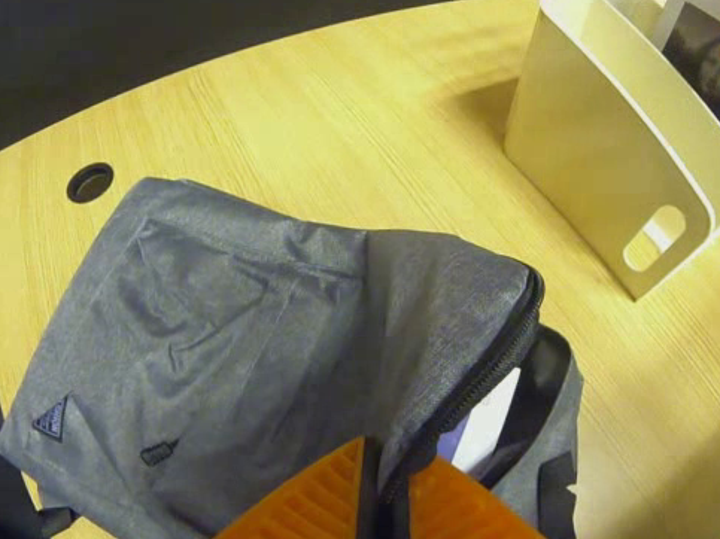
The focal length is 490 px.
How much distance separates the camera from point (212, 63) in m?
0.541

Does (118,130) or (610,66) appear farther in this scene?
(118,130)

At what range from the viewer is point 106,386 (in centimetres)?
30.6

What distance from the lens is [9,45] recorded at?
0.353 meters

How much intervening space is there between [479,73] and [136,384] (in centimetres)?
53.3

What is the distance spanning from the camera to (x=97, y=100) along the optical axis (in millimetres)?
499

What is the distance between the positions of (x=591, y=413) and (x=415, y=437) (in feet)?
0.904

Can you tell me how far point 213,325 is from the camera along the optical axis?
1.105 feet

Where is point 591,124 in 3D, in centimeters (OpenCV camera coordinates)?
(18.6, -13.3, 33.7)

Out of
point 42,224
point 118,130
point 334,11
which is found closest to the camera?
point 42,224

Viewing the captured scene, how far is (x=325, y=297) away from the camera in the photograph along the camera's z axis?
352 mm

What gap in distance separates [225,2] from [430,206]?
0.367 meters

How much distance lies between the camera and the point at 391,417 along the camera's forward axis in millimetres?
136

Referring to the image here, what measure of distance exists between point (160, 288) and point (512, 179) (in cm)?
34.4

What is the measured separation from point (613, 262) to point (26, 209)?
0.604 metres

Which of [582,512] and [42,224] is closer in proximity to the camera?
[582,512]

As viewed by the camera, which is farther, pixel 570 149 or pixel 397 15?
pixel 397 15

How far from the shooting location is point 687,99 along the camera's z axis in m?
0.308

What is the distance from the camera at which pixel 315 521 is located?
0.094m

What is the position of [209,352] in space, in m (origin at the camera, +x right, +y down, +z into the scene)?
(-0.108, 0.068, 0.327)

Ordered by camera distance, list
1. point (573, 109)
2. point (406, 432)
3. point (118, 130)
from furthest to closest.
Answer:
1. point (118, 130)
2. point (573, 109)
3. point (406, 432)

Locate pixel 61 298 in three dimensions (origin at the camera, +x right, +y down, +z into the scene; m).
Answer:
(-0.248, 0.028, 0.342)

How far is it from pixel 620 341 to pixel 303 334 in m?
0.267
